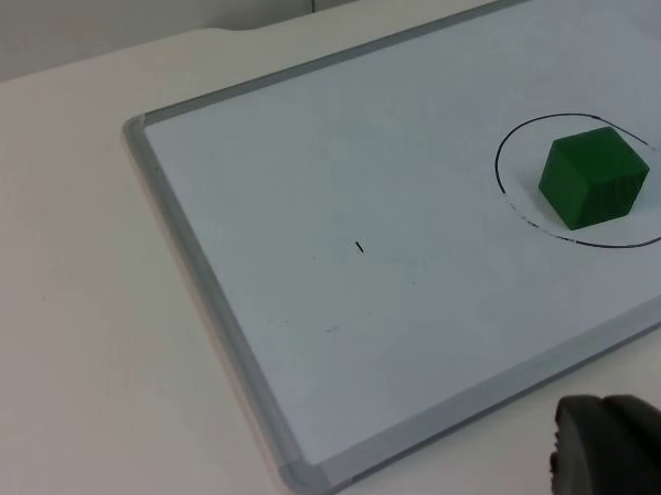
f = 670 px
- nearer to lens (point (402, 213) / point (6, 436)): point (6, 436)
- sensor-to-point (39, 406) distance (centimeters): 43.3
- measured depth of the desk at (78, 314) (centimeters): 48.0
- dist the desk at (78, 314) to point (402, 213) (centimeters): 25.0
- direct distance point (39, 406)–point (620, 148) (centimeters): 43.5
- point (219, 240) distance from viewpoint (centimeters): 52.0
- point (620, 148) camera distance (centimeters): 49.3
